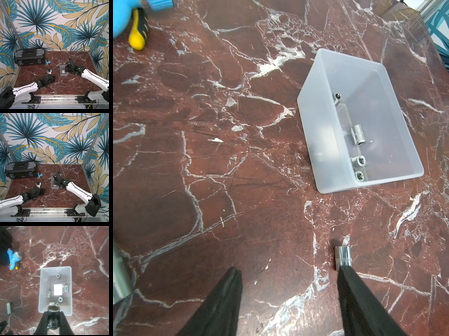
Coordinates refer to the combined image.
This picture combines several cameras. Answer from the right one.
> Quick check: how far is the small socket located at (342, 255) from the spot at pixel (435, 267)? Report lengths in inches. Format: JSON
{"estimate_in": 7.2}
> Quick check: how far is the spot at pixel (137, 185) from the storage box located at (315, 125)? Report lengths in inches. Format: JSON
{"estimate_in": 7.2}
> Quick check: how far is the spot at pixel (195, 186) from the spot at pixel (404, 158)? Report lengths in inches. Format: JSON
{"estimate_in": 9.3}
